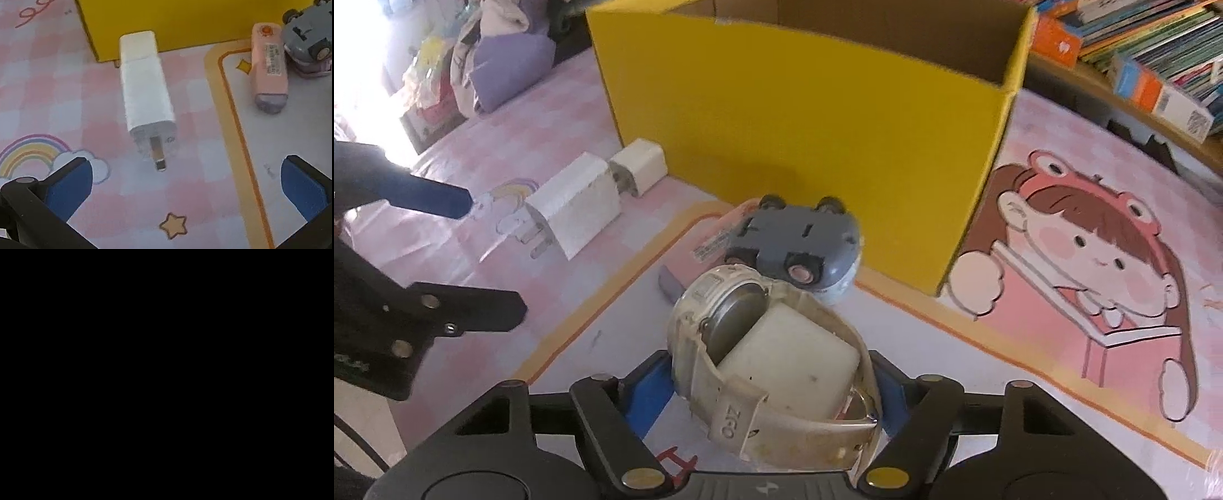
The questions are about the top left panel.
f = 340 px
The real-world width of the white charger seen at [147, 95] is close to 2.7cm.
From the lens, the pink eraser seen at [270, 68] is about 23.5cm away.
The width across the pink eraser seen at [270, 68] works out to 2.6cm.
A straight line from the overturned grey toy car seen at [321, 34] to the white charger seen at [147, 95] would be 12.6cm long.
